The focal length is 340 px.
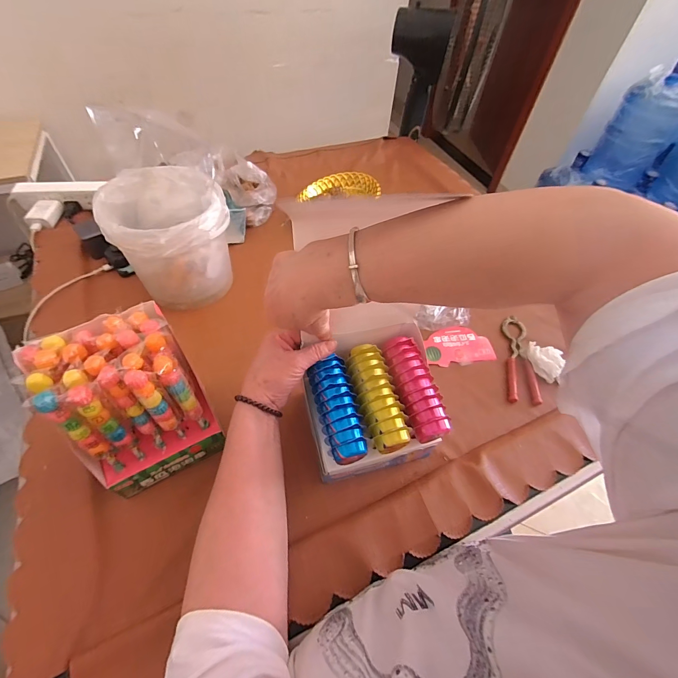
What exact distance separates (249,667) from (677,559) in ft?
0.922

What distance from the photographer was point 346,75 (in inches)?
47.62

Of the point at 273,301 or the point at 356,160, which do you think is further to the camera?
the point at 356,160

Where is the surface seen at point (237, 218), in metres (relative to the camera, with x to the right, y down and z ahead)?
(-0.196, -0.232, 0.664)

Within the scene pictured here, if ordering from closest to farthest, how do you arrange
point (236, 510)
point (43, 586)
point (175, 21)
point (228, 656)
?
point (228, 656) → point (236, 510) → point (43, 586) → point (175, 21)

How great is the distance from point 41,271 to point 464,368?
0.774 metres

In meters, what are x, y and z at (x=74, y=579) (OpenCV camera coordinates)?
(-0.273, 0.249, 0.357)

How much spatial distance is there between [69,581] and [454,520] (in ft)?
1.376

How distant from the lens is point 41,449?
430 millimetres

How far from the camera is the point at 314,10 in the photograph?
1090 millimetres

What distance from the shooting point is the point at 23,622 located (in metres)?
0.335

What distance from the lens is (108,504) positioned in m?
0.403

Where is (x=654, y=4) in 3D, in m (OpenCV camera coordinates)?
(1.129, -1.197, 1.233)

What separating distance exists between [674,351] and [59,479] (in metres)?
0.574

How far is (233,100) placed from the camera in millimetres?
1271

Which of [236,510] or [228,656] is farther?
[236,510]

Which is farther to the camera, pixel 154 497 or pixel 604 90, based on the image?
pixel 604 90

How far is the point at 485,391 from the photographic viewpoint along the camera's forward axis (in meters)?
0.525

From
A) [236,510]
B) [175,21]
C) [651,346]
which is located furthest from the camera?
[175,21]

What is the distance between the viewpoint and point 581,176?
158.1 centimetres

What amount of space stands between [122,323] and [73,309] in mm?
325

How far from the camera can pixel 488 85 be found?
222.4cm

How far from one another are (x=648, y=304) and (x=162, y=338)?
1.187ft
